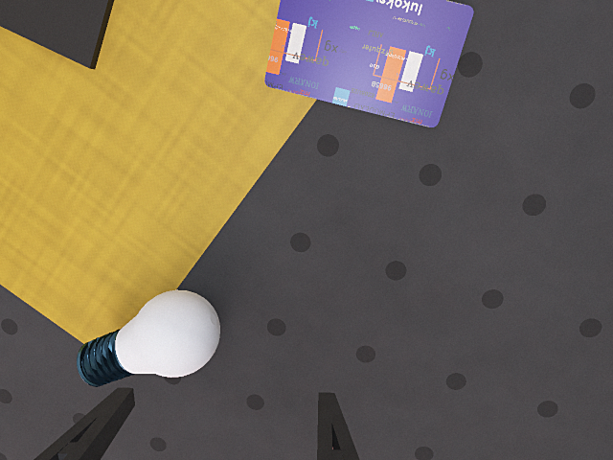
depth at the bulb at (154, 341) (meters): 0.197
the spot at (4, 390) depth value (meters): 0.270
the card at (370, 54) depth (meters): 0.193
estimated 3D distance, the spot at (4, 390) to the bulb at (154, 341) (meters): 0.153
range to the spot at (178, 35) (meters): 0.201
